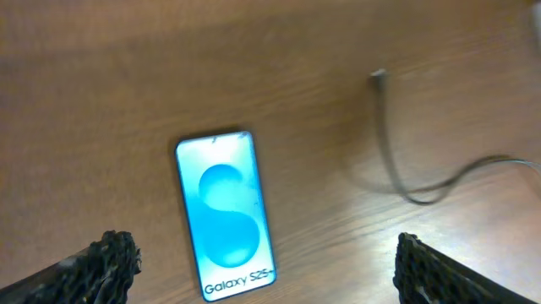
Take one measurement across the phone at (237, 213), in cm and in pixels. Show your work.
True size ≈ 7.5 cm
Endpoints: (189, 222), (264, 209)
Size in the image = √((264 - 189)² + (222 - 209)²) = 76 px
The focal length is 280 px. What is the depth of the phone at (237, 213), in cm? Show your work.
Depth = focal length × true size / size in the image = 280 × 7.5 / 76 = 27.6 cm
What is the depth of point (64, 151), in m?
0.24
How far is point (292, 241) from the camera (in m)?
0.30
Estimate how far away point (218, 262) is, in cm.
27.0
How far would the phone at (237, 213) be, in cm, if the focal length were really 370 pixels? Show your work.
Depth = focal length × true size / size in the image = 370 × 7.5 / 76 = 36.5 cm
